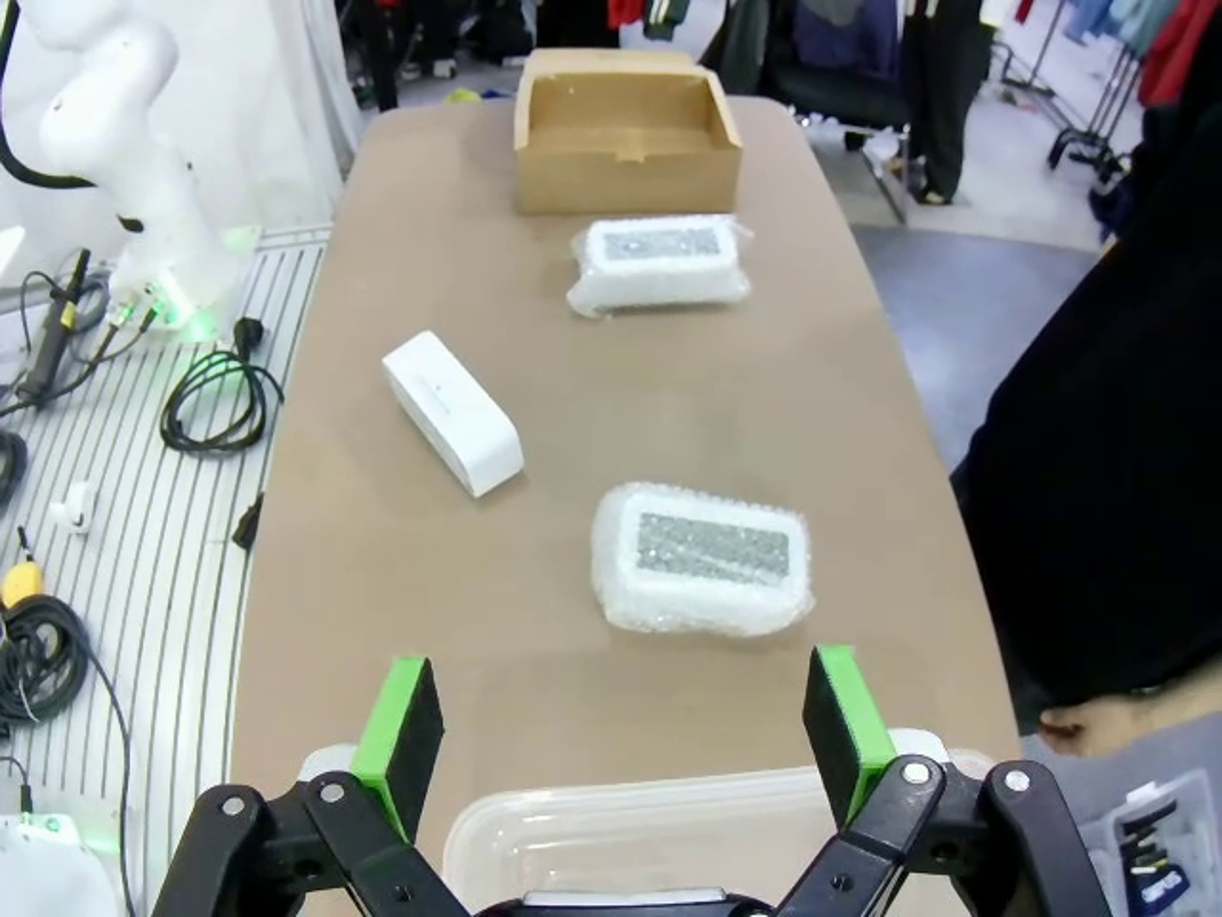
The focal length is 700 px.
width of the bubble-wrapped white block at (684, 558) ... 9.2 centimeters
the bubble-wrapped white block at (684, 558) longest visible dimension ... 15.0 centimeters
